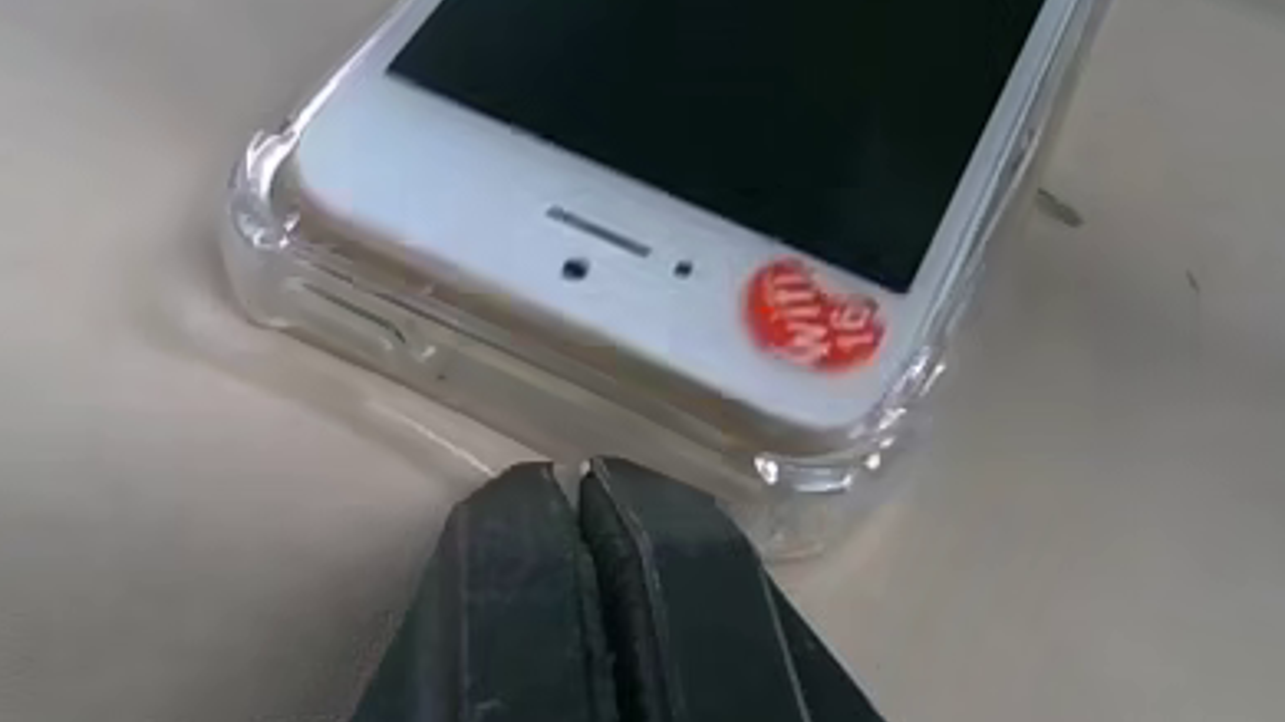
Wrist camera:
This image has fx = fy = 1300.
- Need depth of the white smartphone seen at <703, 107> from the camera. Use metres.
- about 0.115 m
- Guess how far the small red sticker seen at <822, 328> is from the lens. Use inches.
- about 4.1 in
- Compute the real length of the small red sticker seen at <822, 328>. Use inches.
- about 0.4 in
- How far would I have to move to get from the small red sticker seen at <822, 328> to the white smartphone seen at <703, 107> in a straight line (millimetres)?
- about 25 mm
